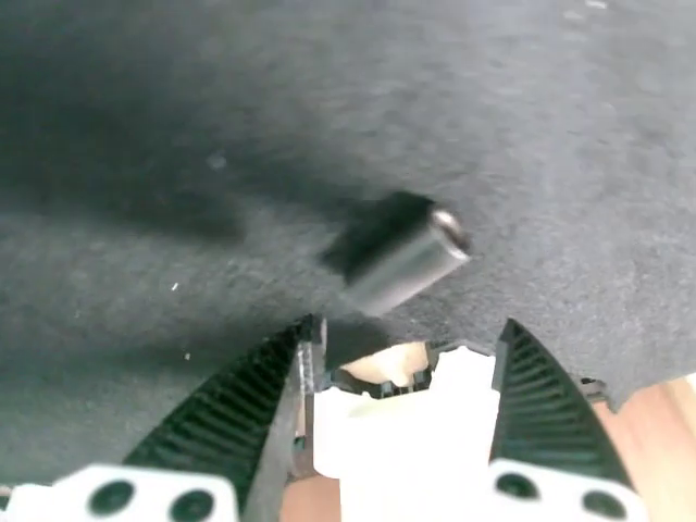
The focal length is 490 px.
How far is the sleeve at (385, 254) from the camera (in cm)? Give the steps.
True size ≈ 4.1 cm
Edge pixels: (344, 281), (453, 212)
Size in the image = √((453 − 344)² + (281 − 212)²) = 129 px
Depth = focal length × true size / size in the image = 490 × 4.1 / 129 = 15.6 cm
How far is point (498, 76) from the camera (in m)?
0.11
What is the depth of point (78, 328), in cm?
17.2
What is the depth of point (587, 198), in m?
0.13
